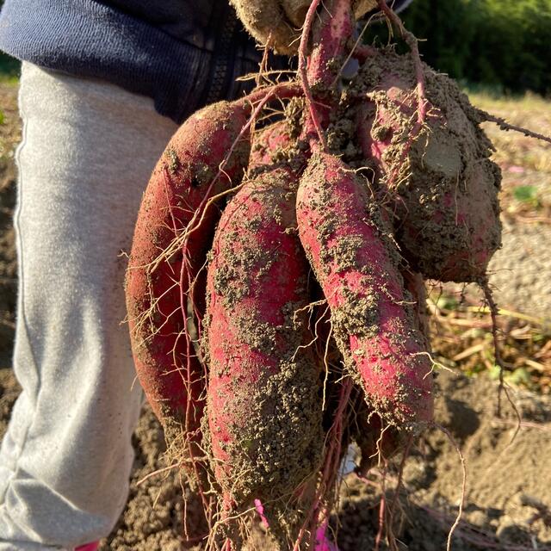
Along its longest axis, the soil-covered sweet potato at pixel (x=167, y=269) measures 0.195 m.
